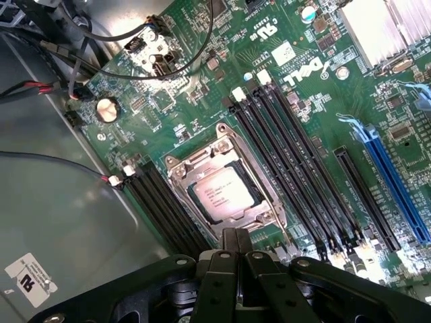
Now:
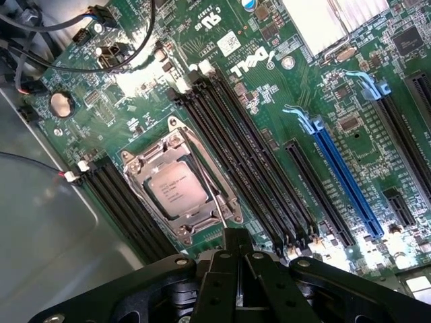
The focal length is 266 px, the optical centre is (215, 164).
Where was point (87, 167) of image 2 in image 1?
[133, 172]
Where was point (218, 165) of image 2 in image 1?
[265, 171]
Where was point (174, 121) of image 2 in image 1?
[222, 127]
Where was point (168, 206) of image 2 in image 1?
[212, 211]
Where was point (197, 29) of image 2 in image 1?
[252, 39]
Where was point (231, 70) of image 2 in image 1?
[285, 80]
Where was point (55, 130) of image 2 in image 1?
[98, 135]
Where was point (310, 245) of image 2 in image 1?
[356, 249]
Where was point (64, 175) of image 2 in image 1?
[109, 179]
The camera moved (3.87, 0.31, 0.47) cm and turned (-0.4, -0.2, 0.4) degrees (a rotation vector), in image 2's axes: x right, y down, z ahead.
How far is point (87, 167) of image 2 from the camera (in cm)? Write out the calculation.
Same point in image 1: (133, 172)
Lens distortion: small
With the camera's turn undone = (133, 172) rotated by (0.4, 0.2, -0.4) degrees = (134, 171)
Parallax in x = 134 - 87 = 47 px
Pixels from centre = 134 - 215 = -81 px
Depth = (focal length * move right - pixels from centre * move ahead) / parallax = (266 * 3.87 - (-81) * 0.47) / 47 = (1029.42 - (-38.07)) / 47 = 1067.49 / 47 = 22.7 cm
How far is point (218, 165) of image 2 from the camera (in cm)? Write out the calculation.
Same point in image 1: (265, 171)
Lens distortion: small
With the camera's turn undone = (265, 171) rotated by (0.4, 0.2, -0.4) degrees = (266, 169)
Parallax in x = 266 - 218 = 48 px
Pixels from centre = 266 - 215 = 51 px
Depth = (focal length * move right - pixels from centre * move ahead) / parallax = (266 * 3.87 - 51 * 0.47) / 48 = (1029.42 - 23.97) / 48 = 1005.45 / 48 = 20.9 cm
